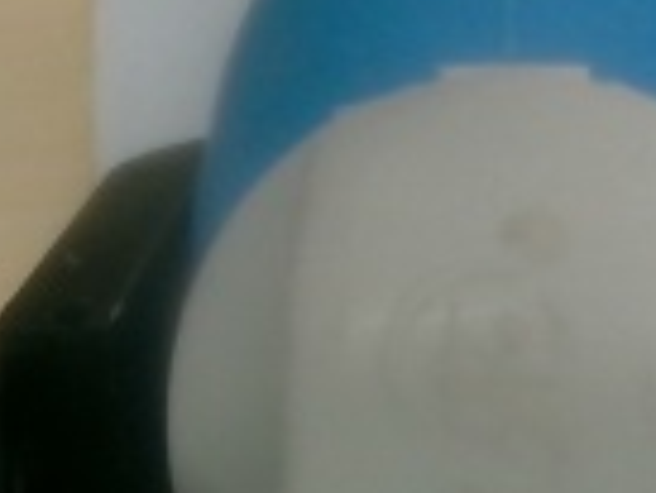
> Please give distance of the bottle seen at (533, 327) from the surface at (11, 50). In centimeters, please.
Straight line: 47.3 cm.
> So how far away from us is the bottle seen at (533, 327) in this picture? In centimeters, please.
The depth is 5.7 cm.
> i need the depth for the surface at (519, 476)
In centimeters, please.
Close to 5.6 cm.
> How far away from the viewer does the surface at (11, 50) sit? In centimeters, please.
I'd say 49.2 cm.
